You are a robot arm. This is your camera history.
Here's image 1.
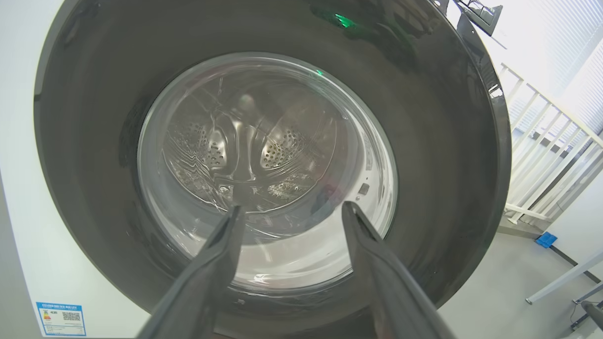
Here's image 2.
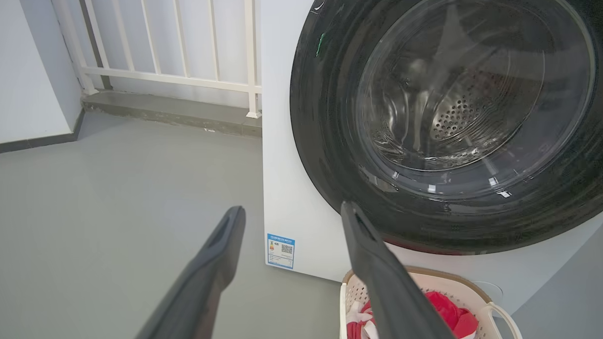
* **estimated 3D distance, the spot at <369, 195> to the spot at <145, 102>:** 1.293 m
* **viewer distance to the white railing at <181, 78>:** 1.093 m
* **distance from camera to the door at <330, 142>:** 0.362 m
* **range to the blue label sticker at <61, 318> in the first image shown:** 0.367 m
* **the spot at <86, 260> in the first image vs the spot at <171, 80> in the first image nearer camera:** the spot at <171, 80> in the first image
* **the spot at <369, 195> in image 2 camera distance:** 0.391 m
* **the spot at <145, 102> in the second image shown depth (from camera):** 1.219 m
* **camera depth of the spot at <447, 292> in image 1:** 0.261 m
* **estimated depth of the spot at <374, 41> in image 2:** 0.303 m
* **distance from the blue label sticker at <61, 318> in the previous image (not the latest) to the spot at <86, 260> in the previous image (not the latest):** 0.157 m
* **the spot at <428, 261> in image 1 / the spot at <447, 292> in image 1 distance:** 0.042 m
